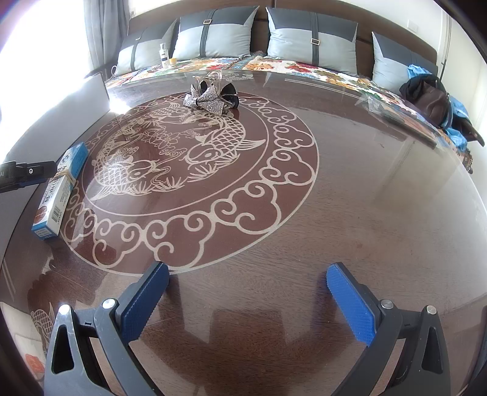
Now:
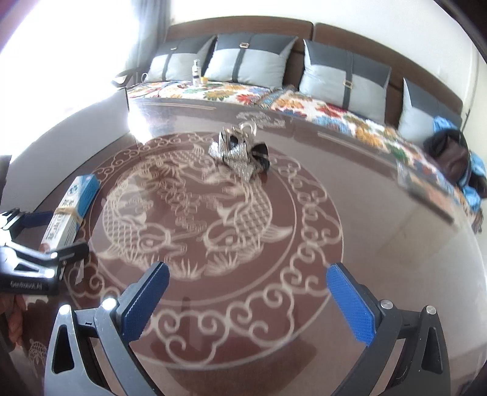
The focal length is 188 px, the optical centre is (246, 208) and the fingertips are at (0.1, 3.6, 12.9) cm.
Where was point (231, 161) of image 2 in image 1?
[203, 103]
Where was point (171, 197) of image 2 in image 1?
[154, 139]
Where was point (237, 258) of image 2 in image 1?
[216, 165]
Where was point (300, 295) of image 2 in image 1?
[281, 185]
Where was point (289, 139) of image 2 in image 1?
[257, 85]
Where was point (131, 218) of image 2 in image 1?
[119, 163]
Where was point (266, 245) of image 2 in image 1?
[242, 153]
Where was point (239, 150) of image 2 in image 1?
[210, 91]
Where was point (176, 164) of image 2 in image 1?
[155, 118]
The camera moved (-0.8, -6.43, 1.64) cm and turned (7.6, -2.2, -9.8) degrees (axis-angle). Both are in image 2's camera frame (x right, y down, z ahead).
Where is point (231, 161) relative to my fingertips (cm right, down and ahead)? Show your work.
Same point in image 1: (203, 103)
Lens distortion: too large to triangulate
Estimated depth: about 23.8 cm
Right of the camera: about -2.0 cm
Down from the camera: about -6.1 cm
Offset = (right, down, depth) - fingertips = (-2.0, -6.1, 23.8) - (0.1, 3.6, 12.9) = (-2.1, -9.7, 10.9) cm
Would the fingertips close on that exact spot? no
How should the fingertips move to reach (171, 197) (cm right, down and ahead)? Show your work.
Same point in image 1: (154, 139)
Lens distortion: too large to triangulate
Estimated depth: about 20.4 cm
Right of the camera: about -8.7 cm
Down from the camera: about -1.3 cm
Offset = (right, down, depth) - fingertips = (-8.7, -1.3, 20.4) - (0.1, 3.6, 12.9) = (-8.8, -4.9, 7.5) cm
Would the fingertips close on that exact spot? no
